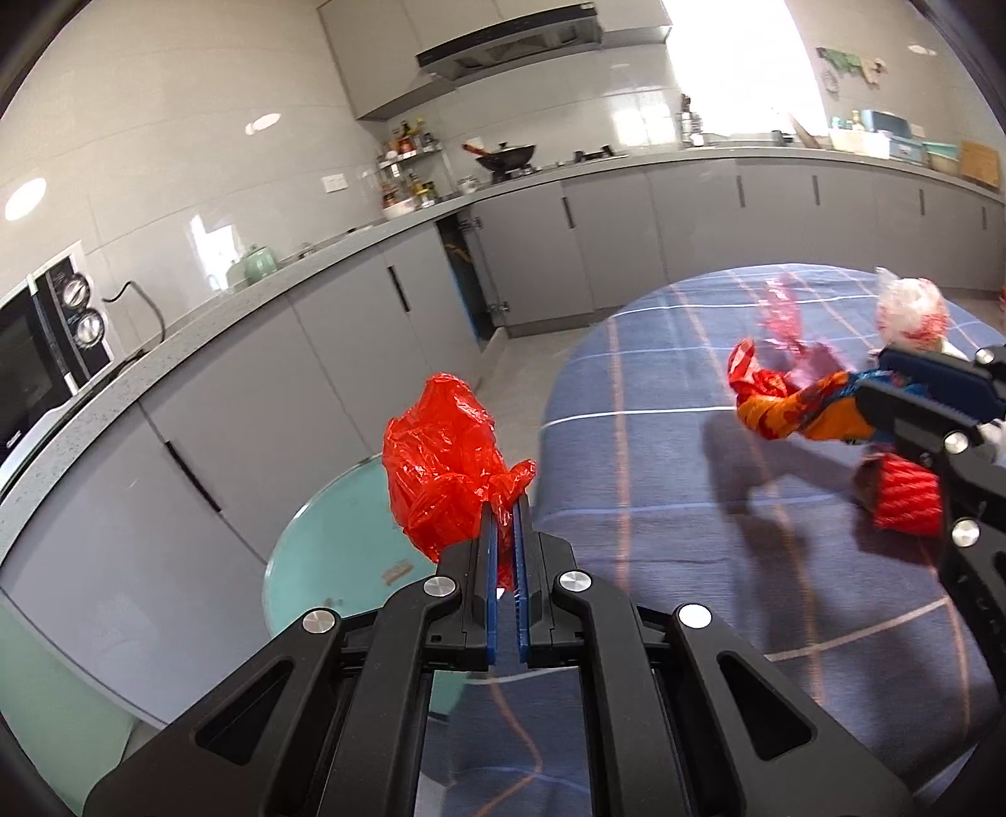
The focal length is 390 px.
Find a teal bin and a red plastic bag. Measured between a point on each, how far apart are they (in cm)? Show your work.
Teal bin: pixel (344, 554), depth ~ 35.1 cm
Red plastic bag: pixel (445, 466), depth ~ 14.4 cm
Gap in the image plane ~ 18.2 cm
Depth gap = 35.1 - 14.4 = 20.7 cm
Straight-line distance = sqrt(gap in the image plane**2 + depth gap**2) = sqrt(18.2**2 + 20.7**2) = 27.6 cm
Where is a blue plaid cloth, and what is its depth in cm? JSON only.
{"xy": [668, 500], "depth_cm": 19.8}
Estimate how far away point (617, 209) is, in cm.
151.4
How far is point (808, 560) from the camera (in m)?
0.134
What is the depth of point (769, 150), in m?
1.101
